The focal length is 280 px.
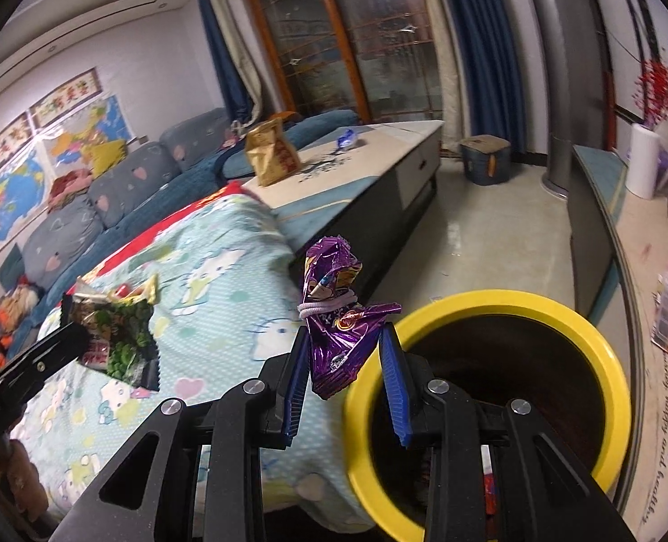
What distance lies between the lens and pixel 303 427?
17.3cm

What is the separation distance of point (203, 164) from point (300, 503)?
102.25 inches

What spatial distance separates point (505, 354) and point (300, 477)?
0.855 feet

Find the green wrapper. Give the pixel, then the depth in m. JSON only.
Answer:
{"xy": [121, 334], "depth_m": 0.115}

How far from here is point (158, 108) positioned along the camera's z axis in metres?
2.281

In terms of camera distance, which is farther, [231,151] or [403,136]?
[231,151]

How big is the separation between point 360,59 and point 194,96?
6.797ft

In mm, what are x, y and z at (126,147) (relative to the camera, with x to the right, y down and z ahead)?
(-2224, -1309, 2119)

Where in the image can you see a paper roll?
(644,161)

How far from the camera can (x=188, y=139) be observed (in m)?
2.405

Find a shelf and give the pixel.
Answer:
(648, 262)

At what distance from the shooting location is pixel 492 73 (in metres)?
1.144

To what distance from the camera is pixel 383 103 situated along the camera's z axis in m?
2.073

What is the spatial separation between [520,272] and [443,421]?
1059mm

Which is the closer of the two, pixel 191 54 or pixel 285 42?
pixel 285 42

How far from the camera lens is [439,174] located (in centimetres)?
166.0

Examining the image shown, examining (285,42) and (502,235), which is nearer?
(502,235)

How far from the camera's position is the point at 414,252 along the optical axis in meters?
1.145

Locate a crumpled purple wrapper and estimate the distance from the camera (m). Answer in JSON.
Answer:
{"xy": [338, 316], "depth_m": 0.115}

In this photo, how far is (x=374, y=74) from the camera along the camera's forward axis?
1.904 m

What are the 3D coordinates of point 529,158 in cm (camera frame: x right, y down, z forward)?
(132.4, -76.8, 142.9)
